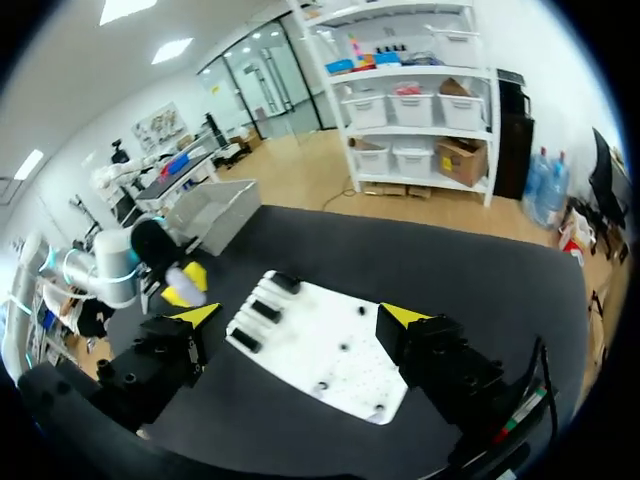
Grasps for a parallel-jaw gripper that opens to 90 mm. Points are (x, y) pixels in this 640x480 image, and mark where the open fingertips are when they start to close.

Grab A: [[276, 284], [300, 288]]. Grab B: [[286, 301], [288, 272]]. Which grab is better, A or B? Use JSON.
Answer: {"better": "B", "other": "too_narrow"}

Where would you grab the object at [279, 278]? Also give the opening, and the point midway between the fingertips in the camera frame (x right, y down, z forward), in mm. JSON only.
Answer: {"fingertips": [[281, 297], [294, 275]], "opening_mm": 48, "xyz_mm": [-33, 91, 354]}

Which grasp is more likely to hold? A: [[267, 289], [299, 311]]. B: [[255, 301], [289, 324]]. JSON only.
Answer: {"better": "B", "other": "misses"}

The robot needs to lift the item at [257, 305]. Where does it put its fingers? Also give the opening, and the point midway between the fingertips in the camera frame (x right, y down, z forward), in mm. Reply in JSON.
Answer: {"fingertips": [[267, 299], [271, 329]], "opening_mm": 59, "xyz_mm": [-62, 131, 324]}

